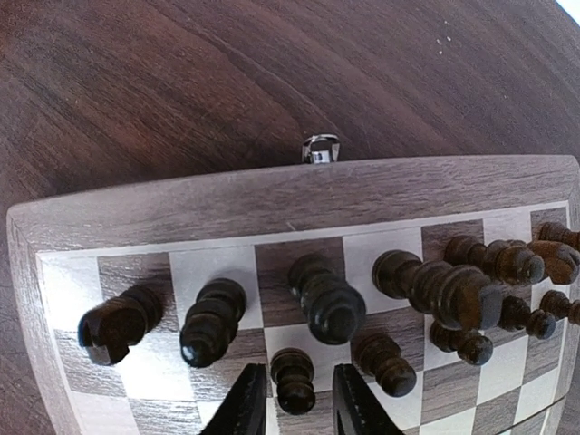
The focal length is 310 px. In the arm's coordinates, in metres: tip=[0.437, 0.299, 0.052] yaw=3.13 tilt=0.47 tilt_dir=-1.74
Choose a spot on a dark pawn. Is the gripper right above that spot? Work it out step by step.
Dark pawn: at (293, 369)
Spot straight below the gripper: (299, 379)
Error right in the picture ≈ -0.002 m
Error up in the picture ≈ 0.003 m
Picture right, in the arm's axes = (cos(yaw), sin(yaw)) = (cos(3.13), sin(3.13)) = (-1.000, 0.012)
Picture up, in the arm's axes = (-sin(yaw), cos(yaw)) = (-0.012, -1.000)
Move = error right * picture right + error up * picture up = -0.002 * (-1.000, 0.012) + 0.003 * (-0.012, -1.000) = (0.002, -0.003) m
New position = tip + move = (0.437, 0.299) + (0.002, -0.003) = (0.439, 0.296) m
Distance to move = sqrt(0.002^2 + (-0.003)^2) = 0.004 m
Lined up (within 0.02 m)? 0.004 < 0.02, so yes
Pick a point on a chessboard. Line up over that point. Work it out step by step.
Chessboard: at (172, 235)
Spot straight below the gripper: (299, 379)
Error right in the picture ≈ -0.043 m
Error up in the picture ≈ 0.050 m
Picture right, in the arm's axes = (cos(yaw), sin(yaw)) = (cos(3.13), sin(3.13)) = (-1.000, 0.012)
Picture up, in the arm's axes = (-sin(yaw), cos(yaw)) = (-0.012, -1.000)
Move = error right * picture right + error up * picture up = -0.043 * (-1.000, 0.012) + 0.050 * (-0.012, -1.000) = (0.042, -0.051) m
New position = tip + move = (0.437, 0.299) + (0.042, -0.051) = (0.479, 0.248) m
Distance to move = sqrt(0.042^2 + (-0.051)^2) = 0.066 m
Lined up to begin with (within 0.02 m)? 0.066 >= 0.02, so no
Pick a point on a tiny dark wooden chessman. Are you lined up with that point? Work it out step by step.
Tiny dark wooden chessman: at (333, 307)
Spot straight below the gripper: (299, 379)
Error right in the picture ≈ 0.005 m
Error up in the picture ≈ 0.034 m
Picture right, in the arm's axes = (cos(yaw), sin(yaw)) = (cos(3.13), sin(3.13)) = (-1.000, 0.012)
Picture up, in the arm's axes = (-sin(yaw), cos(yaw)) = (-0.012, -1.000)
Move = error right * picture right + error up * picture up = 0.005 * (-1.000, 0.012) + 0.034 * (-0.012, -1.000) = (-0.005, -0.034) m
New position = tip + move = (0.437, 0.299) + (-0.005, -0.034) = (0.432, 0.265) m
Distance to move = sqrt((-0.005)^2 + (-0.034)^2) = 0.034 m
Lined up (within 0.02 m)? 0.034 >= 0.02, so no
